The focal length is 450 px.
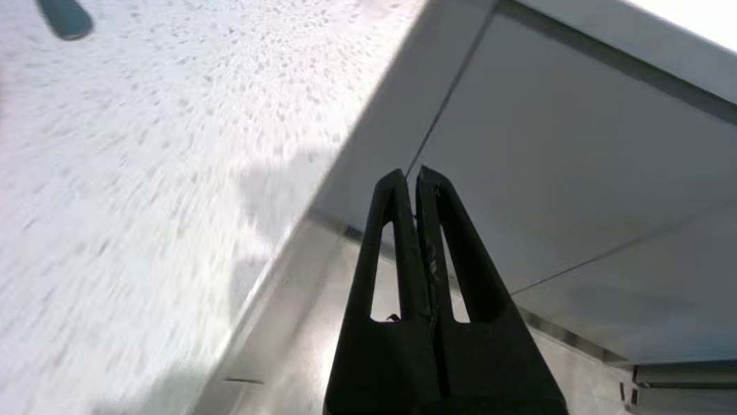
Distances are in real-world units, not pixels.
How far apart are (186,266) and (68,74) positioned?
117mm

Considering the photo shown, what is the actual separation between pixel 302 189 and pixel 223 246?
44 millimetres

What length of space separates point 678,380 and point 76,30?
1.129m

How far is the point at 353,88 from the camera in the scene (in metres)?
0.239

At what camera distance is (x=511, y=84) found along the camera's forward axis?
0.465 m

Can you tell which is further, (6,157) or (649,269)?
(649,269)

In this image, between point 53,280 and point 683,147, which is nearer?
point 53,280

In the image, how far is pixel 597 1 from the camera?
31.8 cm

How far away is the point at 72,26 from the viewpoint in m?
0.231

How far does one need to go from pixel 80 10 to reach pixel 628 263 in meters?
0.720

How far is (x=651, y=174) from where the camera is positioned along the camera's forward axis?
0.492m

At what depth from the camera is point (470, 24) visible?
0.418 m

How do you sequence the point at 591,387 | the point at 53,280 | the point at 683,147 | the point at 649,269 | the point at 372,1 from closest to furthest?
the point at 53,280
the point at 372,1
the point at 683,147
the point at 649,269
the point at 591,387

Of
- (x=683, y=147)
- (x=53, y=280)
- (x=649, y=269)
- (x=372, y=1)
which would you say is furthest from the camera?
(x=649, y=269)

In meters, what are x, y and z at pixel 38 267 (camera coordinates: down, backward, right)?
(0.025, -0.189, -0.139)

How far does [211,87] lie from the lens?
23.0cm

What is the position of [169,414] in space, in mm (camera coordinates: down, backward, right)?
(81, -177, -78)

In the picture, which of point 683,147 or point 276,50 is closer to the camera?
point 276,50

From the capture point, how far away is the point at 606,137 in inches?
18.66

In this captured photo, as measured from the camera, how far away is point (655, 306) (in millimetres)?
740

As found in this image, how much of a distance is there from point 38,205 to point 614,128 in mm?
483

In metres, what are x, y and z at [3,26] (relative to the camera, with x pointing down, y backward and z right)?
(-0.091, -0.226, -0.184)

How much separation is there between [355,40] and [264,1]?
2.18 inches
